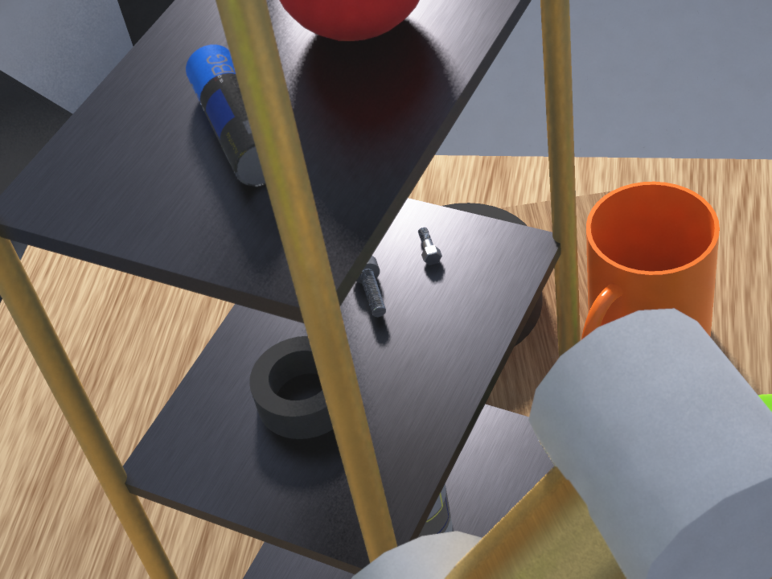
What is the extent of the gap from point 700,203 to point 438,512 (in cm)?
26.4

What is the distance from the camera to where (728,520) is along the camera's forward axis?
32.0 cm

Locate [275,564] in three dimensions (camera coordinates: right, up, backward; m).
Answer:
(-0.070, -0.173, -0.812)

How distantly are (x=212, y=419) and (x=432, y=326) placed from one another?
12.5 centimetres

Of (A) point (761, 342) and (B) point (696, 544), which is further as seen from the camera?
(A) point (761, 342)

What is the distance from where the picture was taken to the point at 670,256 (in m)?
0.90

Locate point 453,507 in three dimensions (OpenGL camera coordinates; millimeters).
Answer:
(43, -140, -822)

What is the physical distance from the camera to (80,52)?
285.4 cm

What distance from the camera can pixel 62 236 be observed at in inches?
19.48

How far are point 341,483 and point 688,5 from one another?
7.428 ft

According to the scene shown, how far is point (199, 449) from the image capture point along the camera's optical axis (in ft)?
2.13

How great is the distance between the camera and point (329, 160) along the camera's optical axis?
1.652 ft

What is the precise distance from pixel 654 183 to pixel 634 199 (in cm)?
1.7

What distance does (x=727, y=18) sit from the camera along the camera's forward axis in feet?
8.64

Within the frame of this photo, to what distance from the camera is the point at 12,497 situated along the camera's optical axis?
0.89 m

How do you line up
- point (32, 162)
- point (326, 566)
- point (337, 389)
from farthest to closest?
point (326, 566), point (32, 162), point (337, 389)

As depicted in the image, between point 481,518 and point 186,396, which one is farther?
point 481,518
